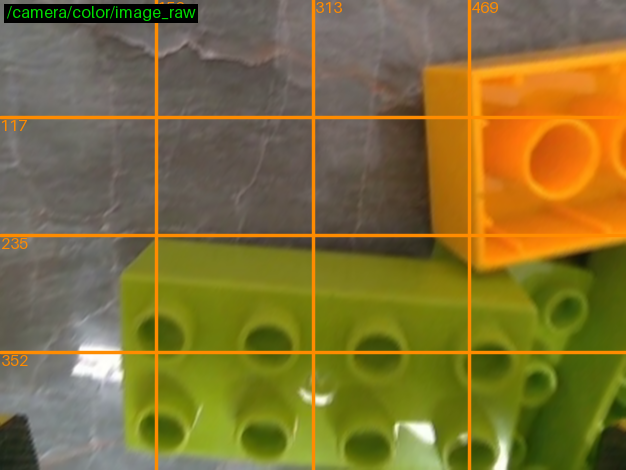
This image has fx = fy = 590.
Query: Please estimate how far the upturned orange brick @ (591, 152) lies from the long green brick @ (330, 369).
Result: Measured in 3D, the distance from the upturned orange brick @ (591, 152) to the long green brick @ (330, 369) is 0.053 metres.
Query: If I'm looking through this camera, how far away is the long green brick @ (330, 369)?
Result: From the viewpoint of this photo, the long green brick @ (330, 369) is 0.090 metres away.
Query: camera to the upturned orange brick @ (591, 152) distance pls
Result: The upturned orange brick @ (591, 152) has a depth from the camera of 0.093 metres.
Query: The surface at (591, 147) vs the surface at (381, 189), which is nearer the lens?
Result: Of the surface at (591, 147) and the surface at (381, 189), the lower depth value goes to the surface at (591, 147).
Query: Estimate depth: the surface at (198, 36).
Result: From where the picture was taken, the surface at (198, 36) is about 0.098 metres away.
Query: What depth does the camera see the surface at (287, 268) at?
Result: The picture puts the surface at (287, 268) at a depth of 0.096 metres.
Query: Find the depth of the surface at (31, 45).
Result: Measured from the camera, the surface at (31, 45) is 0.093 metres away.
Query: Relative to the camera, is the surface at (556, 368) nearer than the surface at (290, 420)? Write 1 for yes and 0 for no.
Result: 0
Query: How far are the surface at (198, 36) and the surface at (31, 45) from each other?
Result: The distance separating the surface at (198, 36) and the surface at (31, 45) is roughly 0.027 metres.
